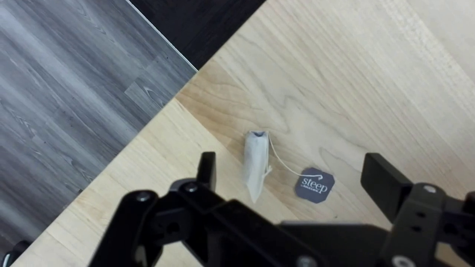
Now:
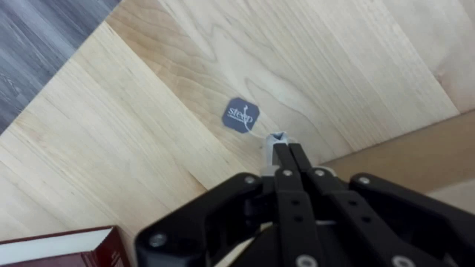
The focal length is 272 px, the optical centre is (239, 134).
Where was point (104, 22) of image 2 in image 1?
[174, 99]
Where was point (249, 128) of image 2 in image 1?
[323, 198]
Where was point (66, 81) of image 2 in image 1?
[132, 157]
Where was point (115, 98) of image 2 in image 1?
[182, 173]
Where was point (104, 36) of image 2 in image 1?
[173, 112]
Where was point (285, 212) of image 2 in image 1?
on the gripper
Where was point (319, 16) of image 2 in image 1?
[396, 84]
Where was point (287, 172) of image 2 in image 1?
on the gripper
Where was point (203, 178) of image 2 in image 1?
hidden
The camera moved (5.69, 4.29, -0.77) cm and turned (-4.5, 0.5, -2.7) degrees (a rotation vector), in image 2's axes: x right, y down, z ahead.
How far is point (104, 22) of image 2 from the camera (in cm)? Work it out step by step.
Match in image 1: (174, 99)
Lens distortion: small
With the camera's turn undone = (174, 99) rotated by (4.5, -0.5, 2.7) degrees = (173, 74)
Shift in x = 173 - 104 = 69 px
Pixels from centre = 173 - 239 = -66 px
Depth = (focal length * move right - pixels from centre * move ahead) / shift = (272 * 5.69 - (-66) * (-0.77)) / 69 = (1547.68 - 50.82) / 69 = 1496.86 / 69 = 21.7 cm
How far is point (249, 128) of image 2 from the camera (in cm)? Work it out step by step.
Match in image 1: (323, 198)
Lens distortion: small
With the camera's turn undone = (323, 198) rotated by (4.5, -0.5, 2.7) degrees = (317, 179)
Shift in x = 317 - 249 = 68 px
Pixels from centre = 317 - 239 = 78 px
Depth = (focal length * move right - pixels from centre * move ahead) / shift = (272 * 5.69 - 78 * (-0.77)) / 68 = (1547.68 - (-60.06)) / 68 = 1607.74 / 68 = 23.6 cm
